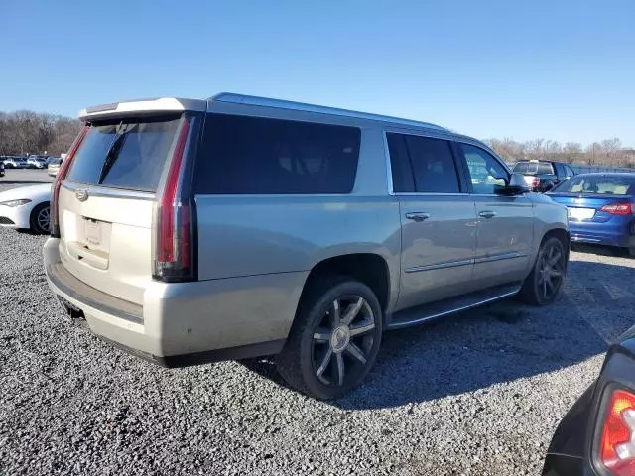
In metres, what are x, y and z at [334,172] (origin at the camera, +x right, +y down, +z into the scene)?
(0.12, -0.45, 3.33)

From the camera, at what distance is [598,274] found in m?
7.55

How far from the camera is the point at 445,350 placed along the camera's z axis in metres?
4.20

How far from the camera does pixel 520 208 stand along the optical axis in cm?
507

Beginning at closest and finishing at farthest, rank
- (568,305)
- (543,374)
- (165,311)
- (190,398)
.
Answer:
1. (165,311)
2. (190,398)
3. (543,374)
4. (568,305)

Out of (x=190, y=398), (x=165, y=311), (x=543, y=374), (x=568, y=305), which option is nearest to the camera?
(x=165, y=311)

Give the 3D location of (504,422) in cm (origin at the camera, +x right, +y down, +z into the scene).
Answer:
(119, 118, 308)

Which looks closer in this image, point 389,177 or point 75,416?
point 75,416

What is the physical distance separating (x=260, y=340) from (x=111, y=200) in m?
1.20

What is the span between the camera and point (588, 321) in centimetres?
517

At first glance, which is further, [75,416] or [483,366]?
[483,366]

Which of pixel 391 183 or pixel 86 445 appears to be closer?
pixel 86 445

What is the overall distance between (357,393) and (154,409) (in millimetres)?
1360

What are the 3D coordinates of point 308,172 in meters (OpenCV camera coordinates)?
(-0.06, -0.43, 3.17)

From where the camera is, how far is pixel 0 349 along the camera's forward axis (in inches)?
149

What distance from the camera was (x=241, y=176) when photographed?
280 centimetres

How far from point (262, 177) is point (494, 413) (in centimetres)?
215

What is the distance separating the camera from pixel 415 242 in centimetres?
375

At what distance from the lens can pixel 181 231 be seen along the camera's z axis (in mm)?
2494

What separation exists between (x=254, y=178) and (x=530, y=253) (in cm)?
364

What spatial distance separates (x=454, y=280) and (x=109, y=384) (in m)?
2.86

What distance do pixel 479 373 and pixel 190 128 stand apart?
2.79 meters

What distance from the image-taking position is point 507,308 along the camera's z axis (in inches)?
219
